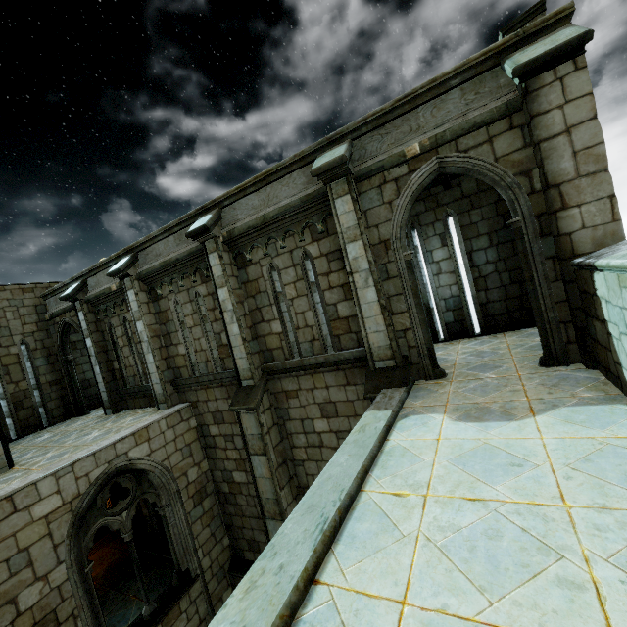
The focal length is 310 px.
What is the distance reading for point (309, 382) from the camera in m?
7.70

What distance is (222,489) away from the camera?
974 centimetres

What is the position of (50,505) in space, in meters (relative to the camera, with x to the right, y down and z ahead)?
(-5.45, 3.97, 6.50)

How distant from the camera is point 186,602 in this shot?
8.45 m

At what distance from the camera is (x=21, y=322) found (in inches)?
480

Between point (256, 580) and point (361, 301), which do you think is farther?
point (361, 301)

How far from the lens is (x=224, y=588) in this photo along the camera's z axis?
9.50 meters

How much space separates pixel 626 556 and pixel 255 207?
7.77 metres

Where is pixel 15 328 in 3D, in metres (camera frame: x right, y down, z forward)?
(-11.41, 0.58, 11.99)

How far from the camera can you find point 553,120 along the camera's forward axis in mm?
4484

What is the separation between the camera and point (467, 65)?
5145 millimetres

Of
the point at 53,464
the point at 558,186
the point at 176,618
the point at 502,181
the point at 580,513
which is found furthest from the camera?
the point at 176,618

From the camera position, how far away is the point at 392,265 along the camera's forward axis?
6188 millimetres

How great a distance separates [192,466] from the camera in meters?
9.45

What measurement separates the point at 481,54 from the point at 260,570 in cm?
740

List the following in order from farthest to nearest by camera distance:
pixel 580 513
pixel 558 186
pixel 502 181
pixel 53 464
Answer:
pixel 53 464 > pixel 502 181 > pixel 558 186 > pixel 580 513

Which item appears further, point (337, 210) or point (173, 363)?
point (173, 363)

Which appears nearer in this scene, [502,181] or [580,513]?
[580,513]

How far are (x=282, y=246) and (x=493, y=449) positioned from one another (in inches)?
225

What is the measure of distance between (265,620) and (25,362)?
1508 centimetres

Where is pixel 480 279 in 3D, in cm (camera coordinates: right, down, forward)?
(448, -91, 841)

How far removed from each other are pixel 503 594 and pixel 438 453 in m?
1.70

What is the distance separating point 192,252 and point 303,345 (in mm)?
3974
